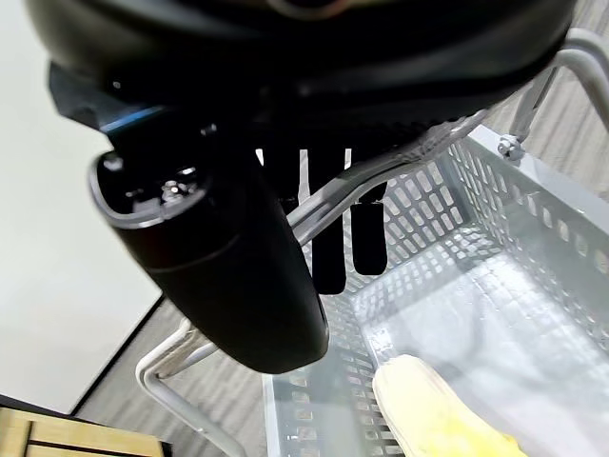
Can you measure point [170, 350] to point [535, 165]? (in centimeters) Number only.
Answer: 26.2
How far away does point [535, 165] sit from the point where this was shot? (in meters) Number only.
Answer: 0.204
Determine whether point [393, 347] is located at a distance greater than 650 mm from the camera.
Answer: Nope
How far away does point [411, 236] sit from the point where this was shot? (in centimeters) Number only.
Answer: 40.5
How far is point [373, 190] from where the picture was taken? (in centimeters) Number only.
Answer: 11.5
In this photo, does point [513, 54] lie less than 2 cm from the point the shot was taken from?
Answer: Nope
